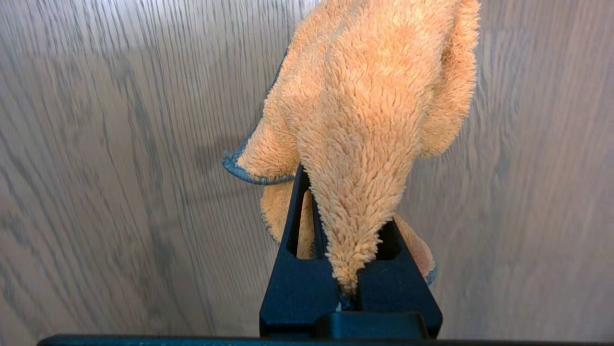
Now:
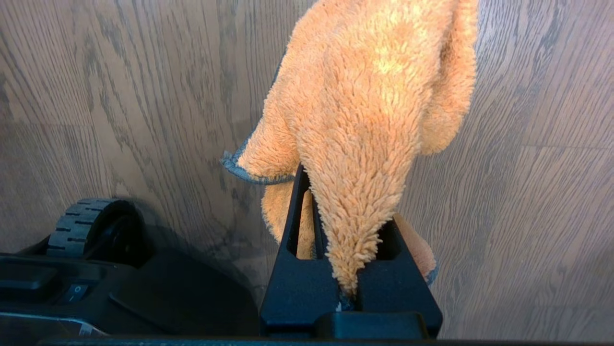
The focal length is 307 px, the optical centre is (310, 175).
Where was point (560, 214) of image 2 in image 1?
[546, 326]
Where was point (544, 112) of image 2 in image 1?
[510, 238]
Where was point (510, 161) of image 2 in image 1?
[486, 289]
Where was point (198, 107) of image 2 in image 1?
[129, 283]
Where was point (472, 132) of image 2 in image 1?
[441, 269]
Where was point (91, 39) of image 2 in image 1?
out of view
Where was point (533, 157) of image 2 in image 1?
[508, 281]
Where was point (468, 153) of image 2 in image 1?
[441, 289]
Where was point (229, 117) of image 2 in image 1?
[167, 288]
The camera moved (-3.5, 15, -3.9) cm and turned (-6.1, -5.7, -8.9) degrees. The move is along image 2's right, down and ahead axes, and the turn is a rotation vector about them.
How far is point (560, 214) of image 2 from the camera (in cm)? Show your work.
Match in image 1: (546, 326)
Lens distortion: small
Without the rotation = (546, 326) rotated by (6.1, 5.7, 8.9) degrees = (558, 335)
Shift in y = 335 - 214 = 121 px
Pixels from centre = 335 - 175 = 160 px
Depth = (focal length * move down - pixels from centre * move ahead) / shift = (307 * 15 - 160 * (-3.9)) / 121 = (4605 - (-624)) / 121 = 5229 / 121 = 43.2 cm
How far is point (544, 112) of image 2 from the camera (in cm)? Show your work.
Match in image 1: (510, 238)
Lens distortion: small
Without the rotation = (510, 238) rotated by (6.1, 5.7, 8.9) degrees = (541, 242)
Shift in y = 242 - 112 = 130 px
Pixels from centre = 242 - 175 = 67 px
Depth = (focal length * move down - pixels from centre * move ahead) / shift = (307 * 15 - 67 * (-3.9)) / 130 = (4605 - (-261.3)) / 130 = 4866.3 / 130 = 37.4 cm
